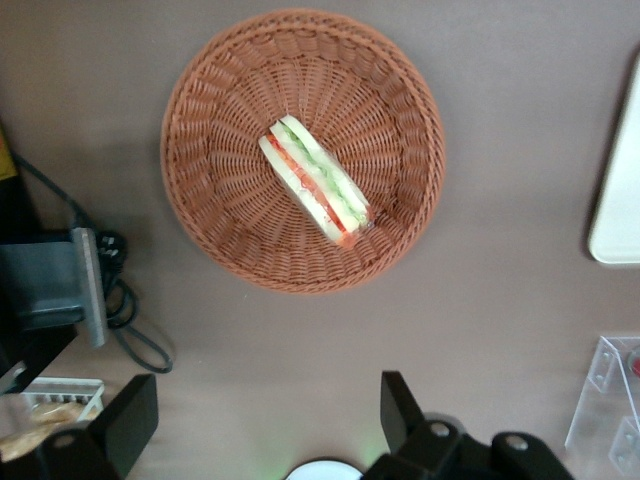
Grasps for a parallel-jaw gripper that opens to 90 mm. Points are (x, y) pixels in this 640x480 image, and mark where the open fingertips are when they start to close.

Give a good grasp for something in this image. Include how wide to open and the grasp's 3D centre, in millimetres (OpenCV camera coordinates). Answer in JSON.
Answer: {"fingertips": [[305, 219], [359, 176]], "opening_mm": 67, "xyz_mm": [9, -44, 370]}

